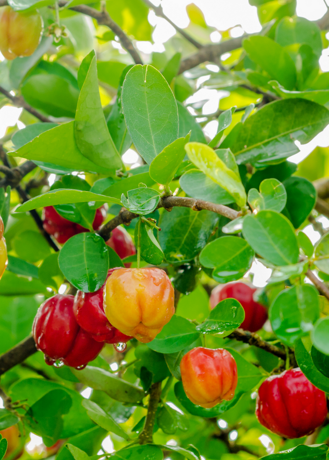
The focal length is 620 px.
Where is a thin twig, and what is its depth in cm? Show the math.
Pixel: (151, 414)
Opposite edges: (144, 443), (157, 381)
Size in the image = √((157 - 144)² + (443 - 381)²) = 63 px
Actual size ≈ 2.7 cm
Depth = focal length · actual size / size in the image = 620 · 2.7 / 63 = 26.6 cm
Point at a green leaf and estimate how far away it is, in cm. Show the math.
Pixel: (94, 124)
Opposite edges: (91, 52), (102, 166)
Size in the image = √((102 - 91)² + (166 - 52)²) = 115 px
Actual size ≈ 4.0 cm
Depth = focal length · actual size / size in the image = 620 · 4.0 / 115 = 21.6 cm
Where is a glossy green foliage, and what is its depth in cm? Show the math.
Pixel: (149, 111)
Opposite edges: (140, 65), (154, 157)
Size in the image = √((154 - 140)² + (157 - 65)²) = 93 px
Actual size ≈ 3.1 cm
Depth = focal length · actual size / size in the image = 620 · 3.1 / 93 = 20.7 cm
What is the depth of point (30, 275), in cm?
29.2
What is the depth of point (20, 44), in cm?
30.4
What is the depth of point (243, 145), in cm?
25.6
